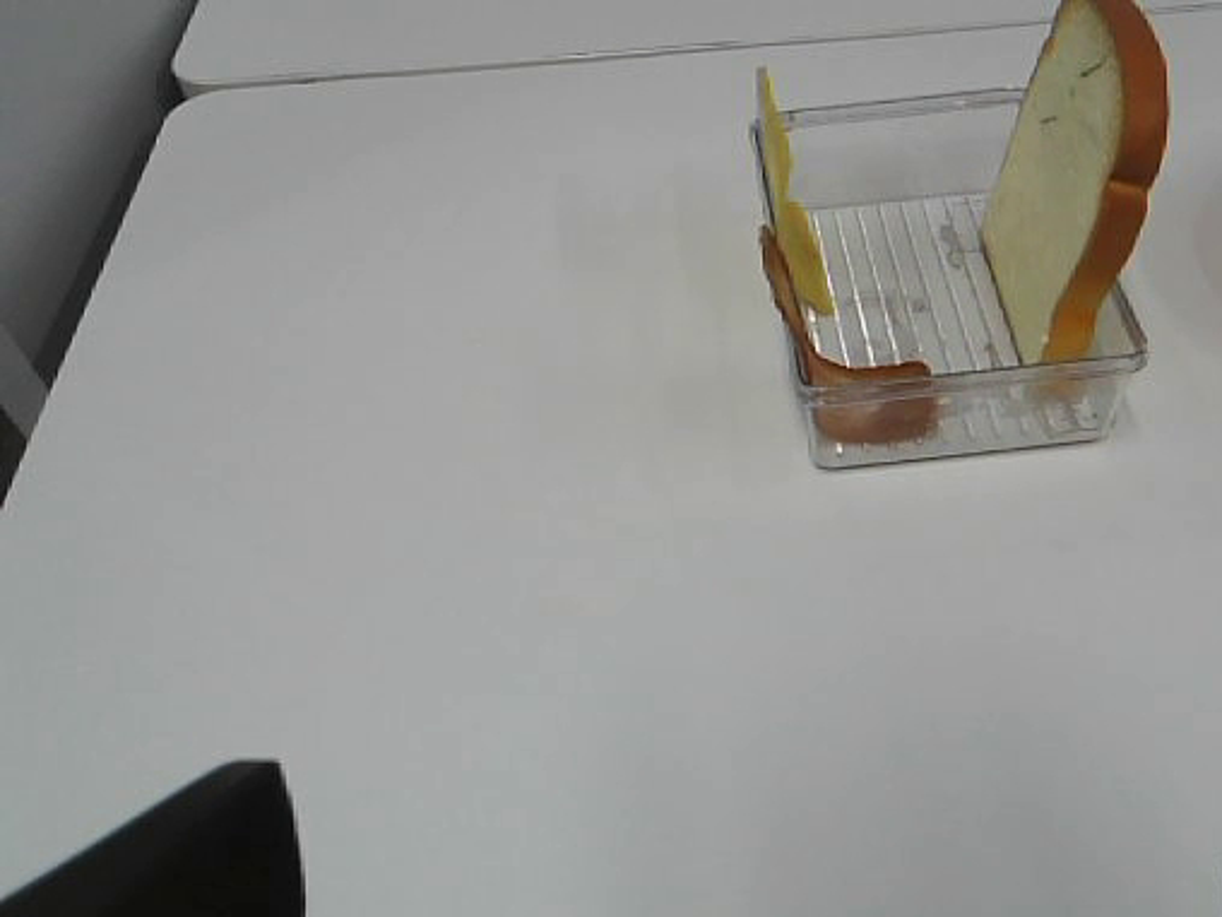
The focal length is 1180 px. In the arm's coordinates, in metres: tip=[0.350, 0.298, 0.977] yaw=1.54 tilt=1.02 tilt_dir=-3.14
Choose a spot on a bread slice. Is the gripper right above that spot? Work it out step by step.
Bread slice: pixel (1088, 143)
Spot straight below the gripper: below the image
Error right in the image ~ 0.117 m
Error up in the image ~ 0.334 m
Image right, in the arm's axes = (cos(yaw), sin(yaw)) = (cos(1.54), sin(1.54)) = (0.031, 1.000)
Image up, in the arm's axes = (-sin(yaw), cos(yaw)) = (-1.000, 0.031)
Move = error right * image right + error up * image up = 0.117 * (0.031, 1.000) + 0.334 * (-1.000, 0.031) = (-0.330, 0.127) m
New position = tip + move = (0.350, 0.298) + (-0.330, 0.127) = (0.020, 0.425) m
Distance to move = sqrt((-0.330)**2 + 0.127**2) = 0.354 m
Lined up (within 0.02 m)? 0.354 >= 0.02, so no
